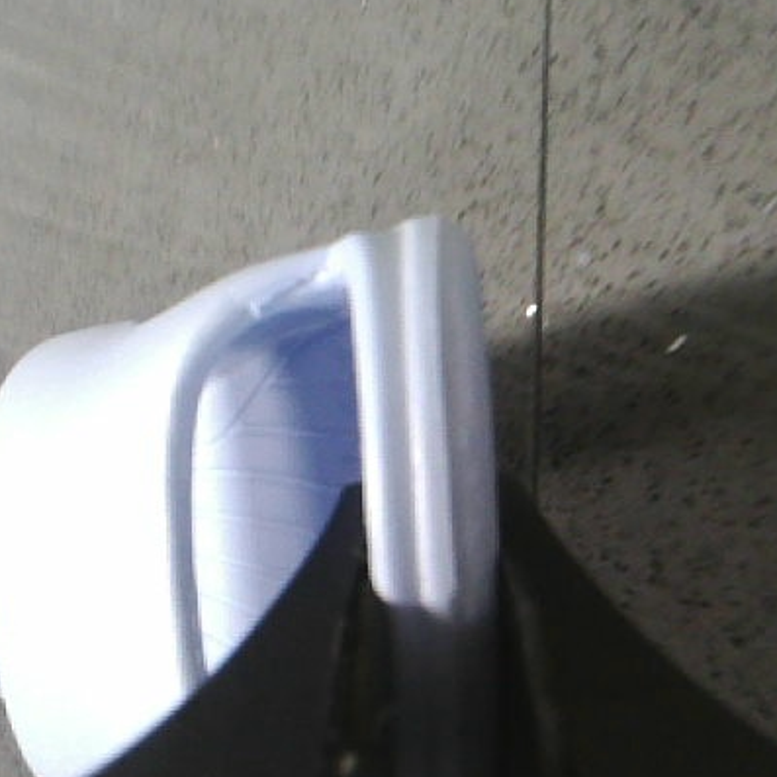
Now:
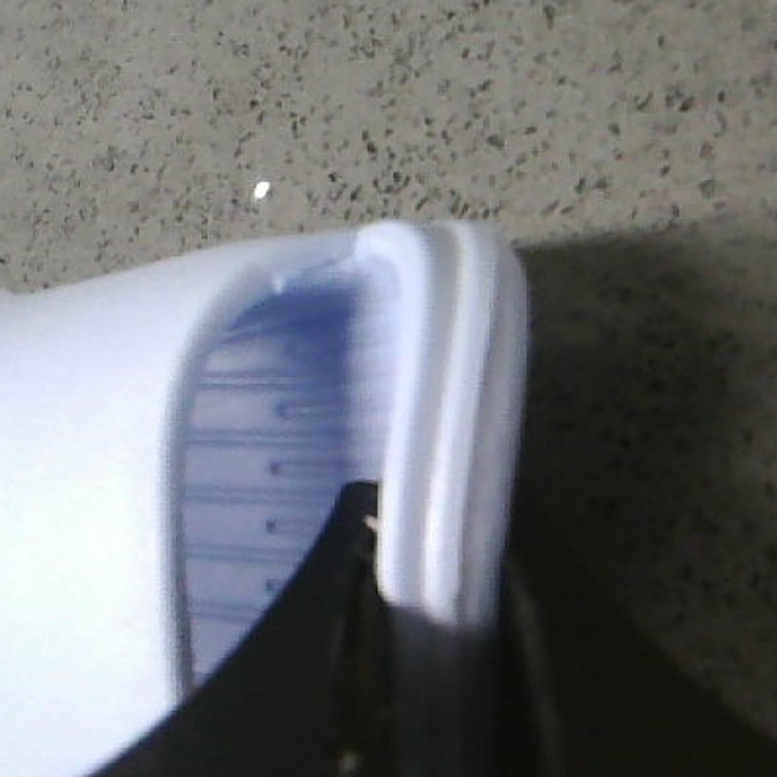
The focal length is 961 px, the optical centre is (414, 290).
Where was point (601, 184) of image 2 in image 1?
hidden
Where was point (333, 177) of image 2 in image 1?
hidden
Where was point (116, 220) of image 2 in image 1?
hidden
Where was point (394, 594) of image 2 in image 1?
moved
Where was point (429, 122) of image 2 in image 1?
hidden
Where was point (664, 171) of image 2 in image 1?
hidden
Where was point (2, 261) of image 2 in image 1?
hidden
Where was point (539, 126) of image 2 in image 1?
hidden
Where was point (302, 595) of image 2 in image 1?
on the gripper
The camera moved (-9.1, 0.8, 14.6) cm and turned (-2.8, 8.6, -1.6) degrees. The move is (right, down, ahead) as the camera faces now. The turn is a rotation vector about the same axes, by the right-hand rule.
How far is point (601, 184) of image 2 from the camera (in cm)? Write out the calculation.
Match in image 1: hidden, so can't triangulate
Depth ≈ 16.8 cm
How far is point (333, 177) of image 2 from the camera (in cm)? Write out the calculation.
Match in image 1: hidden, so can't triangulate
Depth ≈ 21.1 cm
